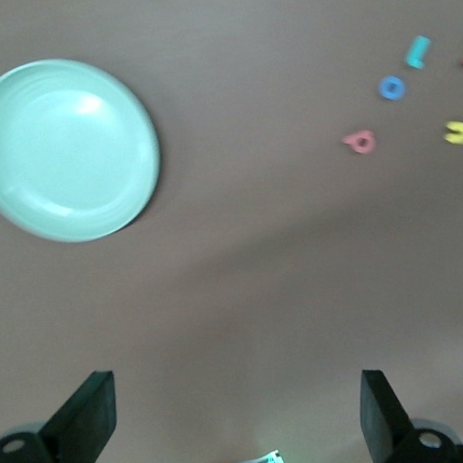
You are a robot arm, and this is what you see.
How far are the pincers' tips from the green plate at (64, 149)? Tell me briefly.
The green plate at (64, 149) is 16.0 inches away.
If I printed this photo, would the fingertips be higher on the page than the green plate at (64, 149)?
No.
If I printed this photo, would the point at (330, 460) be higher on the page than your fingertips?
No.
